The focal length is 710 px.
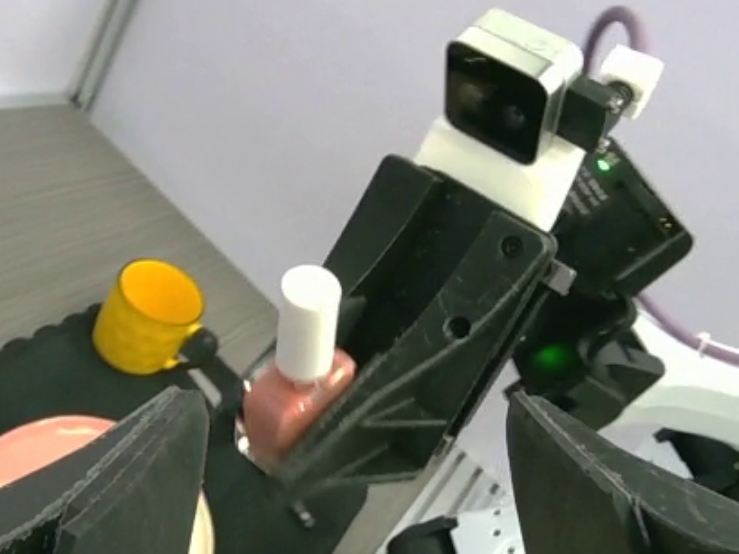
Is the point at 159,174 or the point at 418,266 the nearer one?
the point at 418,266

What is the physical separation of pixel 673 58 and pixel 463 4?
0.222 m

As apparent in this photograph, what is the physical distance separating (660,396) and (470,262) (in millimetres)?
229

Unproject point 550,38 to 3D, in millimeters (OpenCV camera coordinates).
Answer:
(59, -78, 238)

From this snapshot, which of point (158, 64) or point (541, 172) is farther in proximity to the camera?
point (158, 64)

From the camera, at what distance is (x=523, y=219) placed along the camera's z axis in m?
0.251

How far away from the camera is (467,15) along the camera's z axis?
0.771 metres

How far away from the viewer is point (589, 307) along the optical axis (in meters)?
0.344

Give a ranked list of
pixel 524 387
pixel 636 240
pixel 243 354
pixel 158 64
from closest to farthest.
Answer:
1. pixel 636 240
2. pixel 524 387
3. pixel 243 354
4. pixel 158 64

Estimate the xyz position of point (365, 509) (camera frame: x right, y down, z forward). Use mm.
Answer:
(-4, 253, 757)

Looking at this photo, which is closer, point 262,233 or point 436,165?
point 436,165

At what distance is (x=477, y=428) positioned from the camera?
916 mm

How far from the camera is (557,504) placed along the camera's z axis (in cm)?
11.3

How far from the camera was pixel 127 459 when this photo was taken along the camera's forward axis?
0.101 meters

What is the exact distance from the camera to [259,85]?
0.906 meters

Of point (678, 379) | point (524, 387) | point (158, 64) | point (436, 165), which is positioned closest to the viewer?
point (436, 165)

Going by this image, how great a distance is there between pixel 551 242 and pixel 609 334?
135 millimetres

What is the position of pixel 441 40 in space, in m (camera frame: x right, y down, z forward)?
(0.079, -0.258, 0.790)

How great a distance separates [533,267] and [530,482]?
0.369ft

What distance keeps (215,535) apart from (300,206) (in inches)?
17.31

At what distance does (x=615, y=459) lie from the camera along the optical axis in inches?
4.00

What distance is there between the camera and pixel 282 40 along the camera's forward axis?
0.877 metres

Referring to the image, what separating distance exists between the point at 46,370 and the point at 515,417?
24.06 inches
